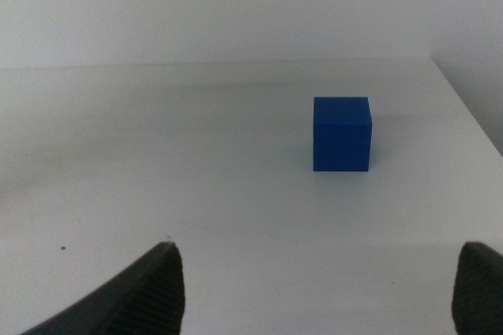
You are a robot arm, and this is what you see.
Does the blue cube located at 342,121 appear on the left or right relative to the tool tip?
right
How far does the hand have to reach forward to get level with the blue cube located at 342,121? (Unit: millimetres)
256
